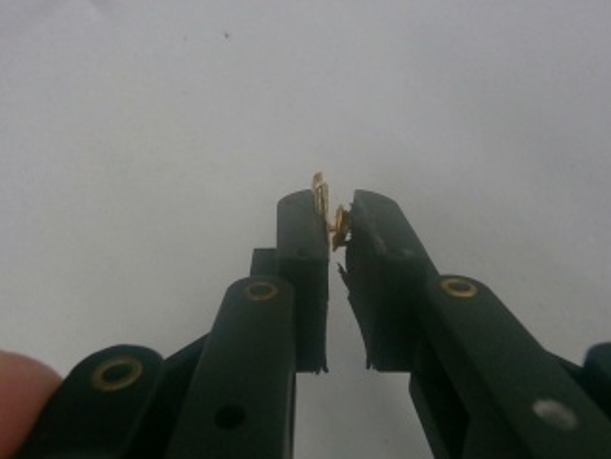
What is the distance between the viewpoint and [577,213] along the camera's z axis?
0.481ft

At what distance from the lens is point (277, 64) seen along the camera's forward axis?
0.182 meters

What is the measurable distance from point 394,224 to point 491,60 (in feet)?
0.379

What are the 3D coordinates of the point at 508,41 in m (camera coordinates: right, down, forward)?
(0.082, -0.076, 0.166)

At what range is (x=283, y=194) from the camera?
167mm

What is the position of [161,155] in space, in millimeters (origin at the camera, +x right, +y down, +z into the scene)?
(-63, -32, 181)

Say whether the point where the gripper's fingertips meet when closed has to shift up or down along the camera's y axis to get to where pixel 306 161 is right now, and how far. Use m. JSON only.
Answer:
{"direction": "up", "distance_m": 0.034}

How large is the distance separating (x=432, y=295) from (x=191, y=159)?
0.438 ft

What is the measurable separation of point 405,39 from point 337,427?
155 mm

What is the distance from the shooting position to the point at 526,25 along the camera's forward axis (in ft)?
0.546

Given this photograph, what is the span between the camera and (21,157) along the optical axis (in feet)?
0.637

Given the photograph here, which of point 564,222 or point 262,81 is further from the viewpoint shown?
point 262,81

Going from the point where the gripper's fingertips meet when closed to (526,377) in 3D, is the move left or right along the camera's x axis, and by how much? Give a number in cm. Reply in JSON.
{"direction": "right", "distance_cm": 2.1}

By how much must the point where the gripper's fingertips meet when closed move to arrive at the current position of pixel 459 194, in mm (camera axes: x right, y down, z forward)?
(49, -20, 43)

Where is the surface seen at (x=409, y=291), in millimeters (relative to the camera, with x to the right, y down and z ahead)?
(20, 12, 79)

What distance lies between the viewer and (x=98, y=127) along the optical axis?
0.191 metres

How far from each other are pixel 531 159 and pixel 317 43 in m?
0.100

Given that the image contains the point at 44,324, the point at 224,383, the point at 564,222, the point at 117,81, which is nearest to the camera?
the point at 224,383

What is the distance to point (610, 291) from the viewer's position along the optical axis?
0.457 ft

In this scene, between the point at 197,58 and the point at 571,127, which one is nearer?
the point at 571,127

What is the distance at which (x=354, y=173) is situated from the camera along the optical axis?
0.164m

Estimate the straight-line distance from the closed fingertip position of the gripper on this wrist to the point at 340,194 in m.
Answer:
0.055

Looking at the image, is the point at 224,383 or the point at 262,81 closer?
the point at 224,383

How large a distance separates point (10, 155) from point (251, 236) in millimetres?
129

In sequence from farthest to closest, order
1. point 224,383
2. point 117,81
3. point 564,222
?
point 117,81, point 564,222, point 224,383

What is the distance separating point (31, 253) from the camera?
181mm

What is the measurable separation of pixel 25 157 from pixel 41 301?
0.070m
